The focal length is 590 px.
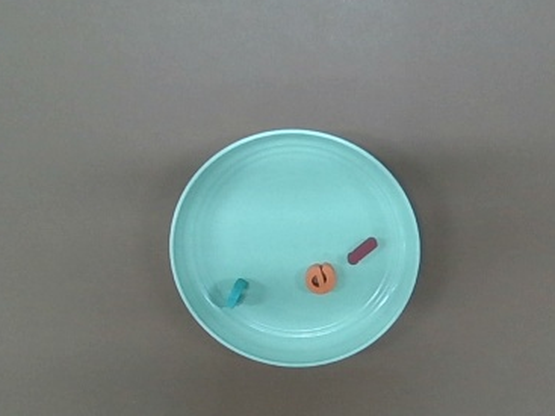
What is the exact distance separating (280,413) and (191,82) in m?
0.300

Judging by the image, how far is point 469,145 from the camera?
0.456 metres

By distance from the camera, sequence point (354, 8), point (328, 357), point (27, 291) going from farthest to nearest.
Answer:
point (27, 291) > point (328, 357) > point (354, 8)

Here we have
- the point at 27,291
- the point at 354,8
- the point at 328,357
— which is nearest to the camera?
the point at 354,8

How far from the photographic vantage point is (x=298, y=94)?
0.457 metres

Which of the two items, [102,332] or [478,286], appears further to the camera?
[102,332]

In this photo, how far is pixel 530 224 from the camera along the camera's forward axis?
467 mm

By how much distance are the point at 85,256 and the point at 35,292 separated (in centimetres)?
5.8

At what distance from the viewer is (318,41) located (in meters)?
0.447

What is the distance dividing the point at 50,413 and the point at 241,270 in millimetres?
231

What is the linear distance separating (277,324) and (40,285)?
0.675 ft

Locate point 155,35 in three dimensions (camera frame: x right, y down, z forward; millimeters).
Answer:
(-91, -129, 455)

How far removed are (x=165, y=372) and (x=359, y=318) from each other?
0.596 feet

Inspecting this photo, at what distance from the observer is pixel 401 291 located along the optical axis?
0.467m

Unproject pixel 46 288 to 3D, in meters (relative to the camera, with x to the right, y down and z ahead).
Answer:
(-0.197, 0.069, 0.513)

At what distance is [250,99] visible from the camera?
46.1 centimetres

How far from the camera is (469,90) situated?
44.6cm

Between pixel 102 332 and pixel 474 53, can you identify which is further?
pixel 102 332

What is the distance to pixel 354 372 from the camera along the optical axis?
1.680 ft

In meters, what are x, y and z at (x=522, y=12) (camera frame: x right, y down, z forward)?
(0.182, -0.145, 0.429)

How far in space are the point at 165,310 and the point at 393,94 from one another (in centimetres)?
26.3

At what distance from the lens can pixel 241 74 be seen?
0.457 m

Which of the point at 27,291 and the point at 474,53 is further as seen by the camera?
the point at 27,291
